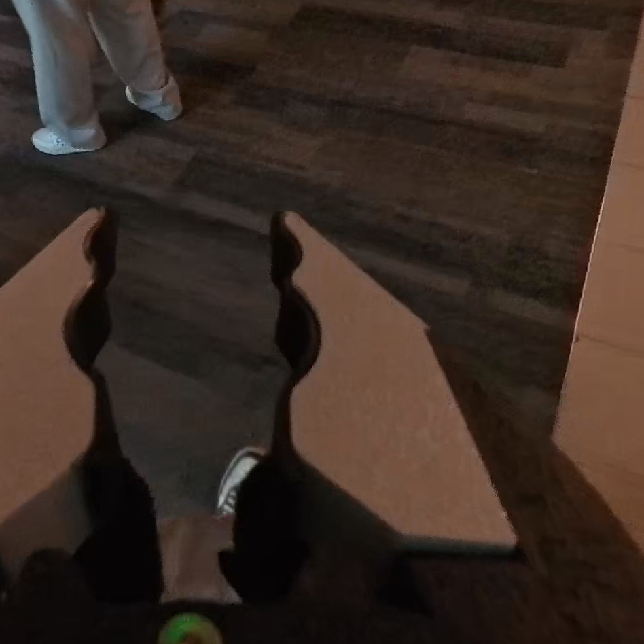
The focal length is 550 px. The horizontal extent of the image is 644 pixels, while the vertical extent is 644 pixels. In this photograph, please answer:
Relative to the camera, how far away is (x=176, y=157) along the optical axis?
176.4 centimetres

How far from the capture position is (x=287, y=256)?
4.66 inches

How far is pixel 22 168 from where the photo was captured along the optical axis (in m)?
1.716

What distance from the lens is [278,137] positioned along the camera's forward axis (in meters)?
1.816

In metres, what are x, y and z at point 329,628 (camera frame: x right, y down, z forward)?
(-0.001, 0.028, 0.056)

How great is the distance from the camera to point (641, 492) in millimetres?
1304

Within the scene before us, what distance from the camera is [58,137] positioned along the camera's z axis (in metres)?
1.717

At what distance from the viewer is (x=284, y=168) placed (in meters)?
1.746

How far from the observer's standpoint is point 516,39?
2079 mm

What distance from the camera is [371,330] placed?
0.098 metres
